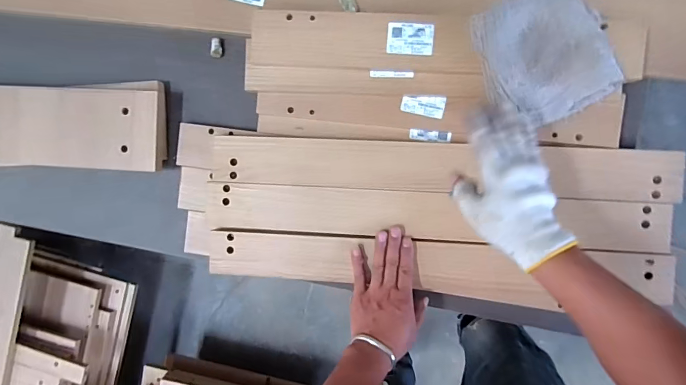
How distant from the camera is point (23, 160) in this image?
2.124ft

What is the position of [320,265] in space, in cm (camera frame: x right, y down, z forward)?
(-3.4, 10.9, 58.3)

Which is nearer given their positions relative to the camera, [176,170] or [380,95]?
[380,95]

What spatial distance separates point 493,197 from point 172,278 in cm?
119.7

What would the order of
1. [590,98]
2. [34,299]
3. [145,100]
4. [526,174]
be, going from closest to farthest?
[526,174], [590,98], [145,100], [34,299]

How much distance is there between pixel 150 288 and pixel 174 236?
82.3 cm

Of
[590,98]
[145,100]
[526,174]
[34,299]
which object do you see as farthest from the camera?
[34,299]

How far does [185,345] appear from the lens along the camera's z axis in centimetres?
130.5

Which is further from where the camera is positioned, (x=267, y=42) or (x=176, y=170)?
(x=176, y=170)

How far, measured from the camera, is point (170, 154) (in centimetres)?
62.3

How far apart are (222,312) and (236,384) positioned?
244 mm

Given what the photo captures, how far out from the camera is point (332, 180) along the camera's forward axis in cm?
56.8

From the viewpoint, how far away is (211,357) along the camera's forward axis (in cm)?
128.7

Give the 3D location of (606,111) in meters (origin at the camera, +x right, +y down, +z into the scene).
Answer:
(0.355, -0.109, 0.514)

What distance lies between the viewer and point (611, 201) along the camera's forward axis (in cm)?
52.1

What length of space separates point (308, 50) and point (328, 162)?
0.520ft

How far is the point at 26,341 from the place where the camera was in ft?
3.482

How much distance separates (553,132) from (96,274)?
4.011ft

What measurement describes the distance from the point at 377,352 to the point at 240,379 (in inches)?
32.36

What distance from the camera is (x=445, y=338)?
47.32 inches

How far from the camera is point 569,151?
1.706ft

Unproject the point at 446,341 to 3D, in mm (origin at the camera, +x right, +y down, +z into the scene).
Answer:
(319, 459, 1186)

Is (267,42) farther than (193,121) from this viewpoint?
No
